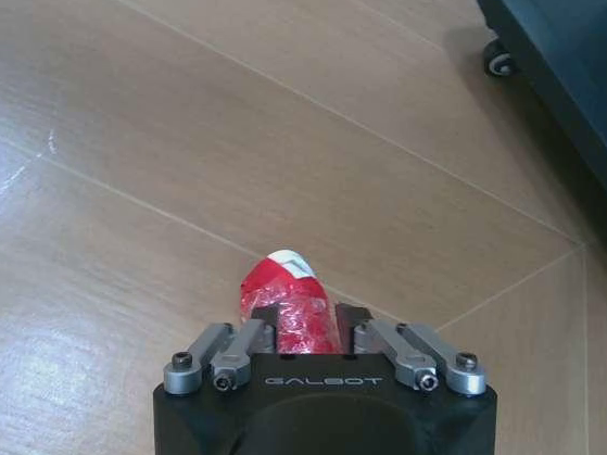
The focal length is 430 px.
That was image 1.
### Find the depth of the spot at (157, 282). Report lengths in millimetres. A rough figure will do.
250

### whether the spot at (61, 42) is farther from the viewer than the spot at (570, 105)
No.

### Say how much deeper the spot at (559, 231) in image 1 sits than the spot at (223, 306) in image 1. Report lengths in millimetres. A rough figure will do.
127

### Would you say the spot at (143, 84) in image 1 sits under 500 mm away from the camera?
Yes.

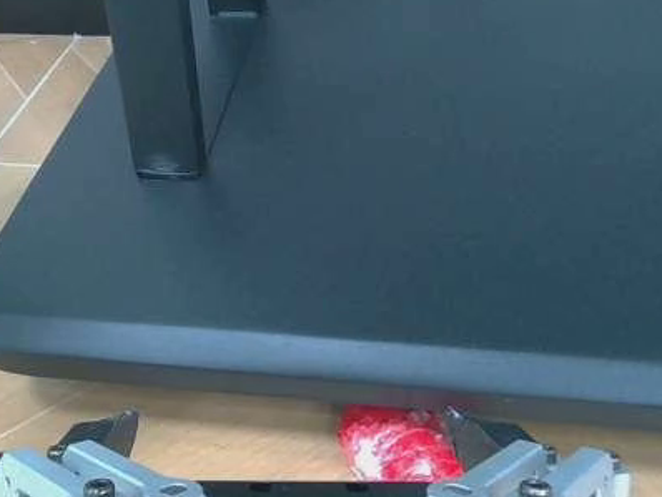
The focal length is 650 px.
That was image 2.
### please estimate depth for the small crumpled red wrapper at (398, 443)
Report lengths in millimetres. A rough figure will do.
319

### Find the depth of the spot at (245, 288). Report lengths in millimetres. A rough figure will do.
322

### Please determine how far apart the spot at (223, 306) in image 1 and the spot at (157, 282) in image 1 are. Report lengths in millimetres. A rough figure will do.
41

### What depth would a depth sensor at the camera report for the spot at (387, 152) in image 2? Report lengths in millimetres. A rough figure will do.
396

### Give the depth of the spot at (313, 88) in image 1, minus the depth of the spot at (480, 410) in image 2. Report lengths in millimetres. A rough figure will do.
52

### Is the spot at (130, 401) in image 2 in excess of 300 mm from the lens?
Yes.

